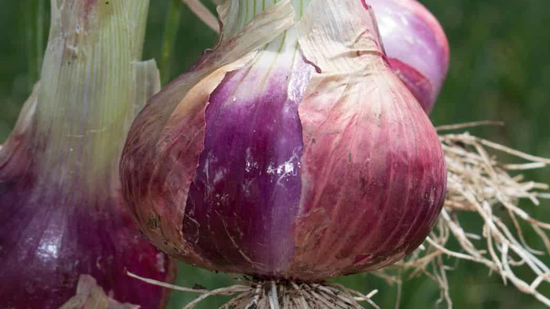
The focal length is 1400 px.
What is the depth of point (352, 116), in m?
0.28
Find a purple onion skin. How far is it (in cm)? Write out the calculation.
Pixel: (287, 160)
Endpoints: (120, 175), (439, 147)
Size in pixels = √((439 − 120)² + (175 − 147)²) = 320 px
Physical size ≈ 6.5 cm
Distance from the camera = focal length × physical size / size in pixels = 1400 × 6.5 / 320 = 28.4 cm
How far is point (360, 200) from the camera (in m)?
0.28
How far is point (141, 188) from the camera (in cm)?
28.7
